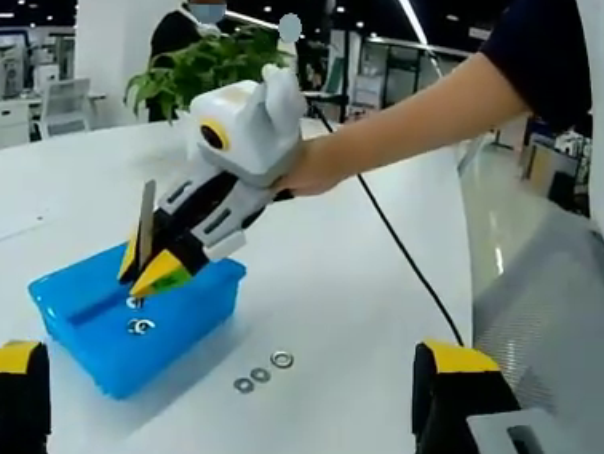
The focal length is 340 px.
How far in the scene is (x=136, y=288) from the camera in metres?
0.228

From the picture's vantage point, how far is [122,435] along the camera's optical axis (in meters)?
0.174

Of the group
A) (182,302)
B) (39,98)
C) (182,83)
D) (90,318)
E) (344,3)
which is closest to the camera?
(90,318)

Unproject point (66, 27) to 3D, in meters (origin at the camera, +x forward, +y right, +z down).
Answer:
(4.122, -4.040, -3.565)

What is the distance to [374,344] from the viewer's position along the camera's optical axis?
0.314 m

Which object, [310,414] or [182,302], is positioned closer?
[310,414]

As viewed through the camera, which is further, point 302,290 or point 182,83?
point 182,83

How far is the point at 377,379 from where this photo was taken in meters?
0.272

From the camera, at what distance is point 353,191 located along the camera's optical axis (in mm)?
746

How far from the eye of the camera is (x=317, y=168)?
28.3cm

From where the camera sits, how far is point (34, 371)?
66 mm

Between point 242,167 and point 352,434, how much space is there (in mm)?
218

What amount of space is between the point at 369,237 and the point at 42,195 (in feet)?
1.898

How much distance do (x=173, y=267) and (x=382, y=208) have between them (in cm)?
51.1

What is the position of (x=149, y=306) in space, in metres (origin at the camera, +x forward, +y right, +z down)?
(0.302, -0.147, 0.081)

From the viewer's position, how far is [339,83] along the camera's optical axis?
194.4cm

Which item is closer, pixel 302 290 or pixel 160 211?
pixel 160 211

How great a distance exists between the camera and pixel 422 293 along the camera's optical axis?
40.8 cm

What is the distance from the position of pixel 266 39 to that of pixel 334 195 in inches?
15.64

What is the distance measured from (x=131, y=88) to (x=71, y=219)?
39.1cm

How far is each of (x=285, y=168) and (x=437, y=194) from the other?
679 mm

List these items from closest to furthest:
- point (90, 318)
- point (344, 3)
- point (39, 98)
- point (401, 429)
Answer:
point (401, 429) < point (90, 318) < point (39, 98) < point (344, 3)

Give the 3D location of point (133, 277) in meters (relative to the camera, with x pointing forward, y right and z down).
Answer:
(0.238, -0.130, 0.042)
